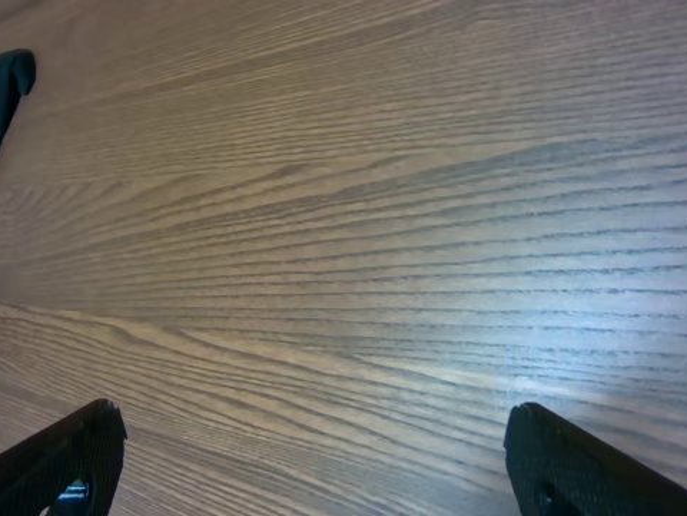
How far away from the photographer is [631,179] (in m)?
0.225

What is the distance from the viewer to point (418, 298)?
257mm

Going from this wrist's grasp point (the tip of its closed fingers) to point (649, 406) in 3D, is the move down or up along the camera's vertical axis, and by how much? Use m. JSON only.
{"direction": "down", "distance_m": 0.028}

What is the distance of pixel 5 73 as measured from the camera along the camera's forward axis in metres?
0.511

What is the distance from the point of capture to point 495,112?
0.857 feet

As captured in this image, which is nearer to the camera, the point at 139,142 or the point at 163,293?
the point at 163,293

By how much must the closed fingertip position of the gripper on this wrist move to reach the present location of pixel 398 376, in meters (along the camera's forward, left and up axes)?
(0.157, -0.036, -0.029)

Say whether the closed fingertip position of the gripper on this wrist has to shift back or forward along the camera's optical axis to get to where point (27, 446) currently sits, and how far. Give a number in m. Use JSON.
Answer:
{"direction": "back", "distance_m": 0.027}

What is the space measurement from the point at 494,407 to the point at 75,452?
197mm

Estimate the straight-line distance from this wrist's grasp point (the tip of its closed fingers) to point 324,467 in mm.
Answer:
183

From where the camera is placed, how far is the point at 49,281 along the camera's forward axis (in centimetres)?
41.4

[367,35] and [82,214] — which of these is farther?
[82,214]

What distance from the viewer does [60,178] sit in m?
0.445

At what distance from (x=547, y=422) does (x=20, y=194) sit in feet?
1.819

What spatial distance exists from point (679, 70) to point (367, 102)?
161mm

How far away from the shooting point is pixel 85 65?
473 mm

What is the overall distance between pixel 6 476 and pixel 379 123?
269 millimetres

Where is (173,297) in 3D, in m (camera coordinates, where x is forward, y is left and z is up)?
(0.338, 0.127, -0.029)

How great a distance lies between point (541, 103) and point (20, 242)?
1.583 feet

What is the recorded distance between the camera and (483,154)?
259 millimetres

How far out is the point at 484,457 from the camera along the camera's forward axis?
22.5cm

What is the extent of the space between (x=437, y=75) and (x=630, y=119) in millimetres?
106

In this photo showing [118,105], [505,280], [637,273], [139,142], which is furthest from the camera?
[118,105]

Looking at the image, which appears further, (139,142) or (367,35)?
(139,142)

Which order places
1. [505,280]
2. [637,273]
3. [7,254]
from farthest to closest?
[7,254] > [505,280] > [637,273]

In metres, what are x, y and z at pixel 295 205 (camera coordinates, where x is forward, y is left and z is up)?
(0.308, 0.032, 0.035)

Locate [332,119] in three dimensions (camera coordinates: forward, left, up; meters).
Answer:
(0.310, 0.008, 0.092)
